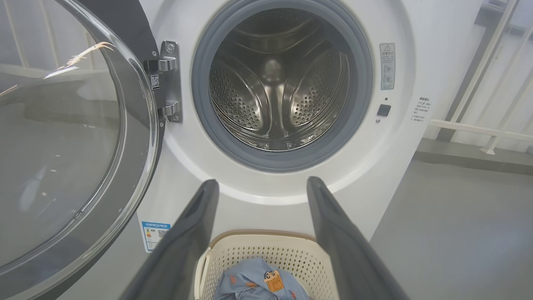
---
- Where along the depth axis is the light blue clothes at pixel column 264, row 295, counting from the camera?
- 46.7 cm
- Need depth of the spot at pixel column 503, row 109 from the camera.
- 126.3 cm
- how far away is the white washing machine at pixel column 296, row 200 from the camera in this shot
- 51.7 cm
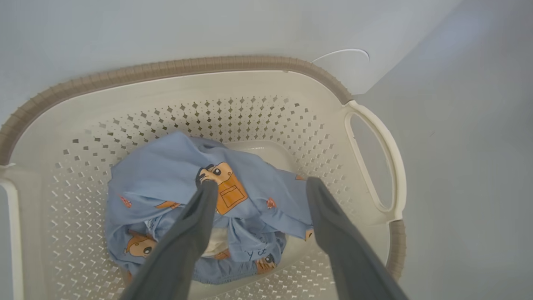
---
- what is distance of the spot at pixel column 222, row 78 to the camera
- 20.5 cm
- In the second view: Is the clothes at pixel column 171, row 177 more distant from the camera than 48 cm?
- No
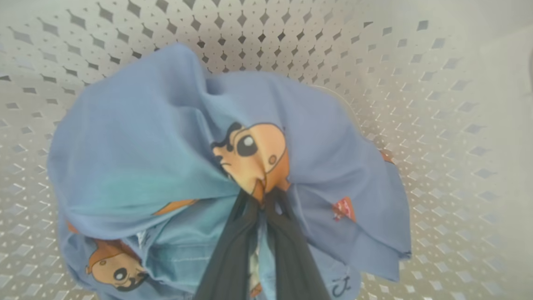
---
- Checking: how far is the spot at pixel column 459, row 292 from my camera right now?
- 20.7 cm
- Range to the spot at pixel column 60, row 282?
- 15.5 cm
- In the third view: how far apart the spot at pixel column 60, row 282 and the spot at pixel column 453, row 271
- 32.1 cm
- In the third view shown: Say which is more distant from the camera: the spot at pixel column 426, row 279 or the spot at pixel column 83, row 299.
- The spot at pixel column 426, row 279
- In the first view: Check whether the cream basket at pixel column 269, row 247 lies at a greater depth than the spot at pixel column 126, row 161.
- Yes
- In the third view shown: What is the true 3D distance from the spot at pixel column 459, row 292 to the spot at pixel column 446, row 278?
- 1.8 cm
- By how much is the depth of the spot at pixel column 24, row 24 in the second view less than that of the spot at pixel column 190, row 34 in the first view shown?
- 23.4 cm
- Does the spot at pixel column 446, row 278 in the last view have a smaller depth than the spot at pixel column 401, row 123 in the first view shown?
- Yes
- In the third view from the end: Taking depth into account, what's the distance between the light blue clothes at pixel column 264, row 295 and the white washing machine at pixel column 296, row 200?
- 20.1 cm
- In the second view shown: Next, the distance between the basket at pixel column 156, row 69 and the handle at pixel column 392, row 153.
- 19.9 cm
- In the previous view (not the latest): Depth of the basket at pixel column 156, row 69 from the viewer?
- 18.2 cm
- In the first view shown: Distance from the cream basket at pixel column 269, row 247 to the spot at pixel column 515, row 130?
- 171.7 cm
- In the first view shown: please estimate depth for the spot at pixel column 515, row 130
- 130.9 cm
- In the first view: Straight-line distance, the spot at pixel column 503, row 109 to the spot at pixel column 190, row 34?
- 175.5 cm
